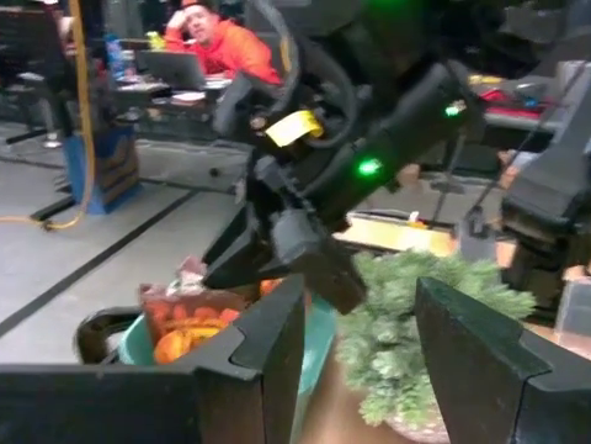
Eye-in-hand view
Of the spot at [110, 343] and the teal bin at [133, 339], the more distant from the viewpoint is the spot at [110, 343].
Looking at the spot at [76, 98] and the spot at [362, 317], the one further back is the spot at [76, 98].
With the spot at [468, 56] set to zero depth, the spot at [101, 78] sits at 1998 millimeters.
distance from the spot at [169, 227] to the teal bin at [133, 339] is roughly 2302 millimeters
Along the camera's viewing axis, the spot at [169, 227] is 2503 millimeters out.
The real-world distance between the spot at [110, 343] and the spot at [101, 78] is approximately 2237 millimeters.
